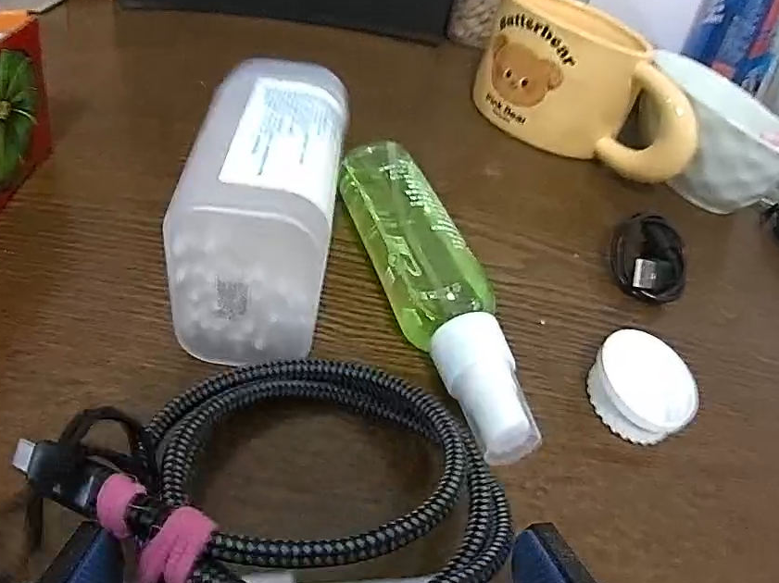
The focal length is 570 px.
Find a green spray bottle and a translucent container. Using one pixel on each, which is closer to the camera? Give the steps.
Green spray bottle: pixel (424, 260), depth ~ 17.3 cm
Translucent container: pixel (257, 215), depth ~ 11.9 cm
Comparison: 11.9 < 17.3
Closer to the camera: translucent container
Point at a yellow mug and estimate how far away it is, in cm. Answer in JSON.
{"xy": [572, 90], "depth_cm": 24.9}
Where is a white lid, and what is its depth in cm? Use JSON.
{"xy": [647, 385], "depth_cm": 16.7}
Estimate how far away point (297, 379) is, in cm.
15.5
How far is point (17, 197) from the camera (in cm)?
20.8
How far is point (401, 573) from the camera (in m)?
0.138
